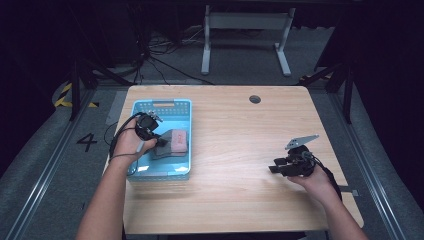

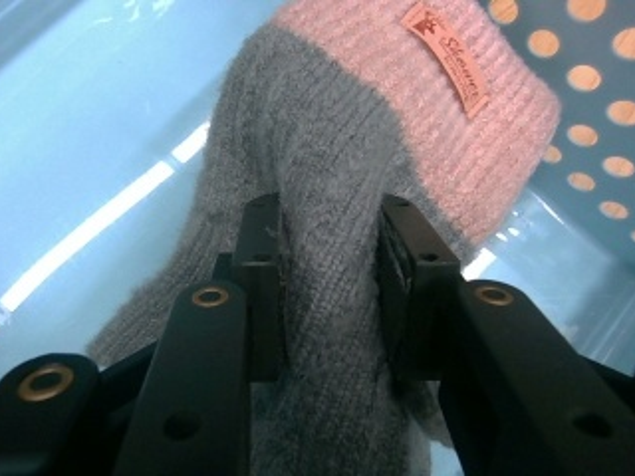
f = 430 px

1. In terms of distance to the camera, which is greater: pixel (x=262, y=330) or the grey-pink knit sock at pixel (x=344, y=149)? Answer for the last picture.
the grey-pink knit sock at pixel (x=344, y=149)
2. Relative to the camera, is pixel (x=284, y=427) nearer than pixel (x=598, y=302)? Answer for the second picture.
yes
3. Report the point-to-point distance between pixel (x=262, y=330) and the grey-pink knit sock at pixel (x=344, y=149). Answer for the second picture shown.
4.7 cm
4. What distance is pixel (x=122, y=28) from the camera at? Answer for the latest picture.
16.9 cm
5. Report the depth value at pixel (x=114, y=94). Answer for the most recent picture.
16.5 cm
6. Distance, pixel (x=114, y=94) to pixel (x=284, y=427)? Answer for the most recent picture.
14.2 cm
